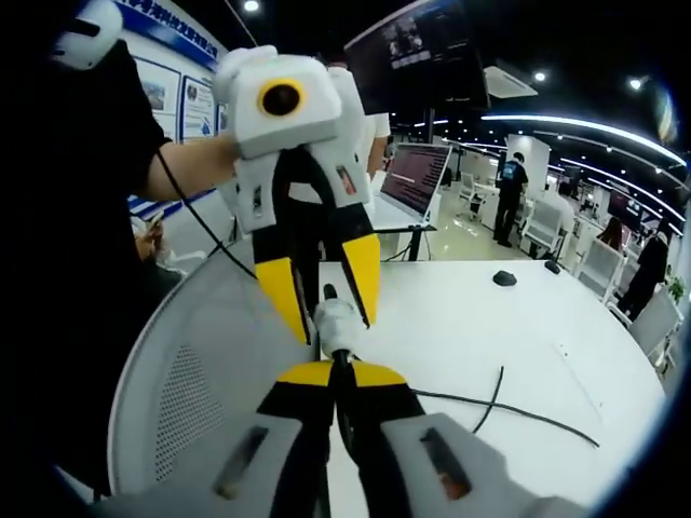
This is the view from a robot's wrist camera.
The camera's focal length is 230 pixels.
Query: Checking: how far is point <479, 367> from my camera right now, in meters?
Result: Depth: 0.35 metres.
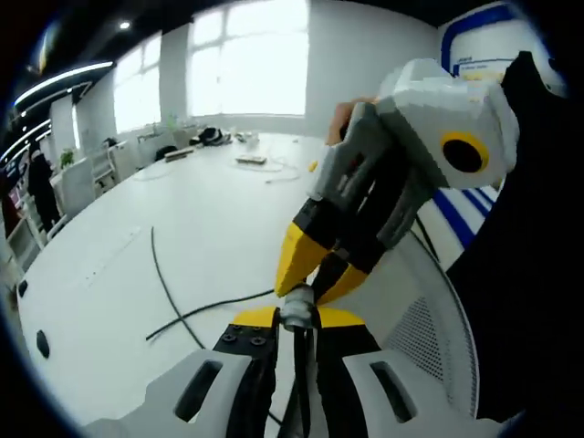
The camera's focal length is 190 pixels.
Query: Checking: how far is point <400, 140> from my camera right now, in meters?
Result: Depth: 0.09 metres.
